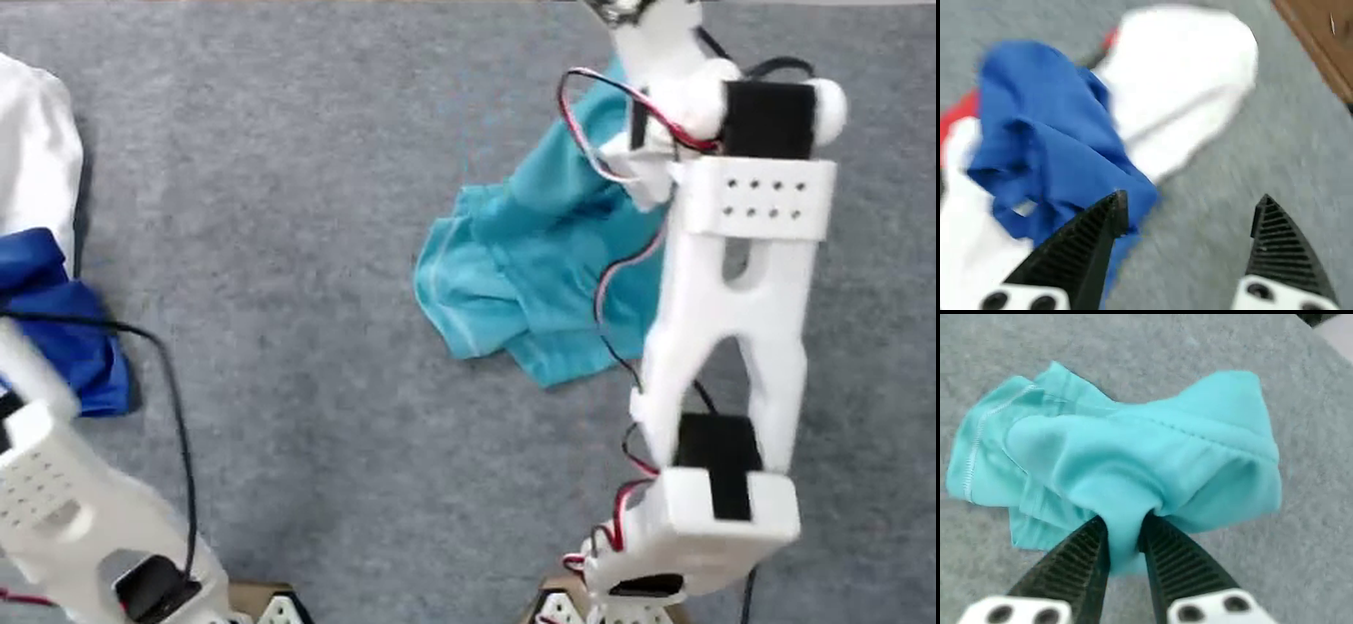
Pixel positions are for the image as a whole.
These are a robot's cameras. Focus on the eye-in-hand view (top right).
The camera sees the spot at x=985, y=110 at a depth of 259 millimetres.
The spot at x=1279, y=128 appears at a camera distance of 333 millimetres.
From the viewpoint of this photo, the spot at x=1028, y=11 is 312 millimetres away.
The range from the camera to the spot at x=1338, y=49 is 364 millimetres.
